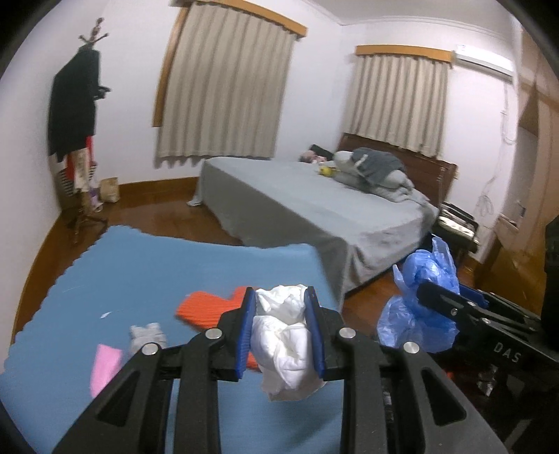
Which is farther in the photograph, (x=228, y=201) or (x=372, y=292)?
(x=228, y=201)

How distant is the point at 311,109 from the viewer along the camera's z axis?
9.294 ft

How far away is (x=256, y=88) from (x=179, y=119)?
102.9 centimetres

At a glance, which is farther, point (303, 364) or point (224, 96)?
point (224, 96)

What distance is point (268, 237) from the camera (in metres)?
1.226

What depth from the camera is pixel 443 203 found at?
193.2 centimetres

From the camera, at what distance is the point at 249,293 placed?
106 mm

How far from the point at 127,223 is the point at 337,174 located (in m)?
2.038

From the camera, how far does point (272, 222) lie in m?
1.180

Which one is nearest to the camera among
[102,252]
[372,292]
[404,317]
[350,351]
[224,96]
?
[350,351]

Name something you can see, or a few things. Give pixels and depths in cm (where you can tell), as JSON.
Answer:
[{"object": "crumpled white tissue wad", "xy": [285, 346], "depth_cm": 8.3}, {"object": "grey bed", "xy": [314, 206], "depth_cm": 107.4}, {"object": "blue mat", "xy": [140, 265], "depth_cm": 38.6}, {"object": "coat rack", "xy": [80, 140]}, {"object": "grey crumpled scrap", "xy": [147, 335], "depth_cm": 21.7}]

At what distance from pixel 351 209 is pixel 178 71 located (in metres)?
2.188

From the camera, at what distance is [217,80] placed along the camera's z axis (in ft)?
6.090

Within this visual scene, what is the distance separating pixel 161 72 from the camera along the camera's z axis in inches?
57.93

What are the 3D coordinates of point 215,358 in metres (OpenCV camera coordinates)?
(-0.023, 0.043, 0.065)

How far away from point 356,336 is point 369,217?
44.51 inches

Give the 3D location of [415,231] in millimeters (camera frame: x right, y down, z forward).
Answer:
(1100, -47, 1481)

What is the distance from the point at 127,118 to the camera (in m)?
1.543
